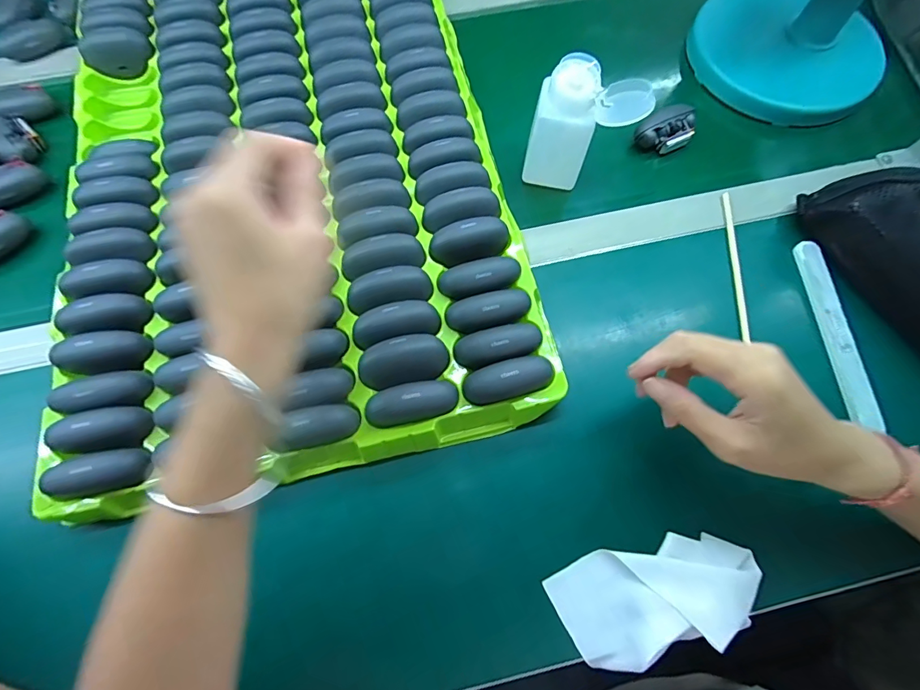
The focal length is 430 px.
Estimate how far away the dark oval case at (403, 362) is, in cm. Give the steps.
Opposite edges: (357, 370), (448, 351)
Actual size ~ 7.1 cm
Apparent size = sqrt((448 - 357)**2 + (370 - 351)**2) = 93 px
Depth = focal length * actual size / apparent size = 430 * 7.1 / 93 = 32.8 cm
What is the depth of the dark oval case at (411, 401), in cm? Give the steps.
Opposite edges: (365, 413), (459, 394)
Actual size ~ 7.0 cm
Apparent size = sqrt((459 - 365)**2 + (413 - 394)**2) = 96 px
Depth = focal length * actual size / apparent size = 430 * 7.0 / 96 = 31.4 cm
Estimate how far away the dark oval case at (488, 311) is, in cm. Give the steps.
Opposite edges: (445, 320), (530, 300)
Actual size ~ 6.9 cm
Apparent size = sqrt((530 - 445)**2 + (320 - 300)**2) = 87 px
Depth = focal length * actual size / apparent size = 430 * 6.9 / 87 = 34.1 cm
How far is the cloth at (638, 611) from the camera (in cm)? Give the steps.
Opposite edges: (561, 623), (762, 572)
Actual size ~ 14.4 cm
Apparent size = sqrt((762 - 561)**2 + (623 - 572)**2) = 207 px
Depth = focal length * actual size / apparent size = 430 * 14.4 / 207 = 29.9 cm
